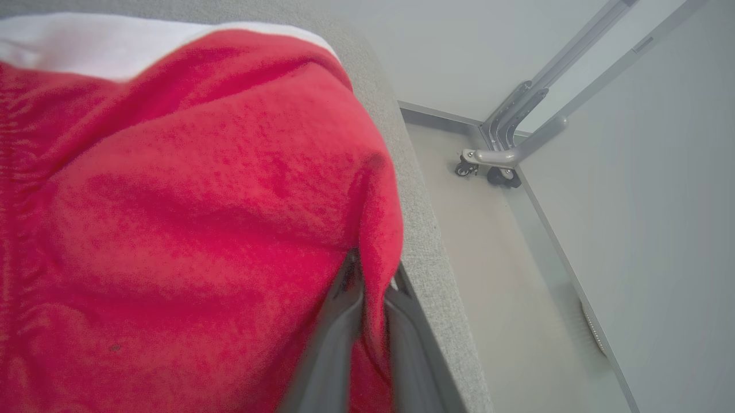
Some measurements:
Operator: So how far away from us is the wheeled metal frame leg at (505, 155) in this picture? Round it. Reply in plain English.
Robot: Roughly 0.78m.
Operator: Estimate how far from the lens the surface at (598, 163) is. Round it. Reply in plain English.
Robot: Roughly 0.59m from the viewpoint.
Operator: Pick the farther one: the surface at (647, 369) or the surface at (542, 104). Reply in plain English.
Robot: That's the surface at (542, 104).
